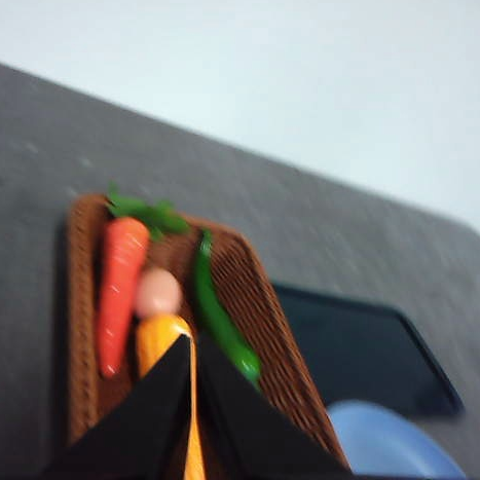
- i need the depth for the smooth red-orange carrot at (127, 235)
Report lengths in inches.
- ~16.2 inches
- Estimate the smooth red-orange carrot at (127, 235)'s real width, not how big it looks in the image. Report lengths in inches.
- ~1.1 inches
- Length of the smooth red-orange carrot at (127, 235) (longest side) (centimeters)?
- ~14.0 centimeters
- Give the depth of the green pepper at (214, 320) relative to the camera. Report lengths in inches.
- ~16.8 inches
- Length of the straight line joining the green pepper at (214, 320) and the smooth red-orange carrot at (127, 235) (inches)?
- ~4.3 inches
